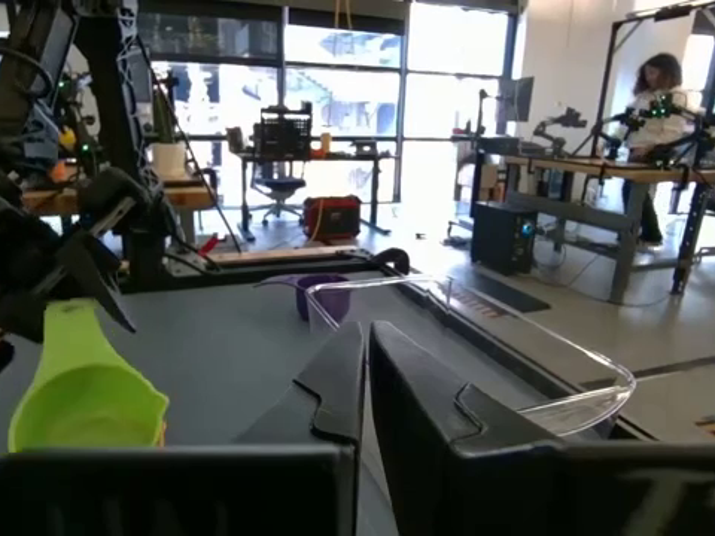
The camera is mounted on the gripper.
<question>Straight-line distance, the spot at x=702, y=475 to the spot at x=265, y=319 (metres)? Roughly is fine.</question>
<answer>0.62 m</answer>
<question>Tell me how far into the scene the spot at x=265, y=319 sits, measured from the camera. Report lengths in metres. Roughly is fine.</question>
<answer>0.64 m</answer>
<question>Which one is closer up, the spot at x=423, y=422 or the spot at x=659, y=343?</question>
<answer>the spot at x=423, y=422</answer>
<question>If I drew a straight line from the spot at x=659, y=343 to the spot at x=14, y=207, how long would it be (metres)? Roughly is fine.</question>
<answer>3.37 m</answer>
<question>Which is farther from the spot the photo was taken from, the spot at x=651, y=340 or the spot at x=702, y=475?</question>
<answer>the spot at x=651, y=340</answer>
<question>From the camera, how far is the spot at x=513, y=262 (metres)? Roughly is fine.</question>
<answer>4.14 m</answer>
